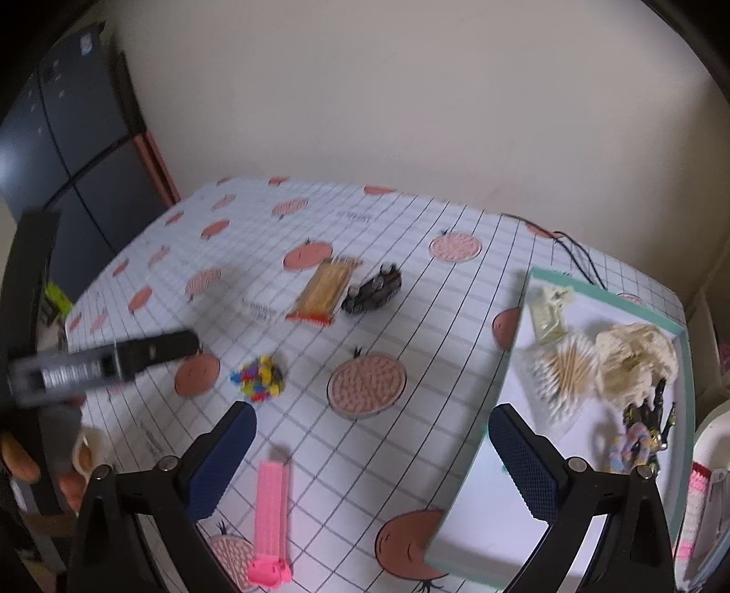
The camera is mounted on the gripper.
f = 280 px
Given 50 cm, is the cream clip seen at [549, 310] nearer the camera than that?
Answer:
Yes.
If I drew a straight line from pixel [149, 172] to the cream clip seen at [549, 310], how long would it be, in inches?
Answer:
74.8 in.
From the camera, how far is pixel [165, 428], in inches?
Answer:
9.4 in.
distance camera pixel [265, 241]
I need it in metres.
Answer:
0.427 m.
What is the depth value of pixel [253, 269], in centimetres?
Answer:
38.1 cm.
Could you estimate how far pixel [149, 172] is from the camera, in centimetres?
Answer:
108.4 cm.
